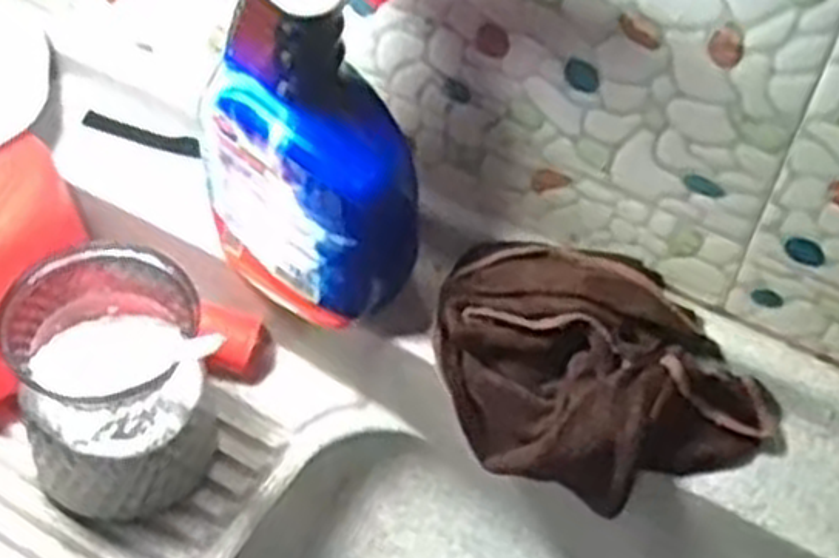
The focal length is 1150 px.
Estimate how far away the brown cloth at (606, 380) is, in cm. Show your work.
Opposite edges: (450, 399), (776, 401)
Actual span: about 17.7 cm
Apparent span = sqrt((776 - 450)^2 + (401 - 399)^2) = 326 px
Depth = focal length * actual span / apparent span = 1150 * 17.7 / 326 = 62.4 cm
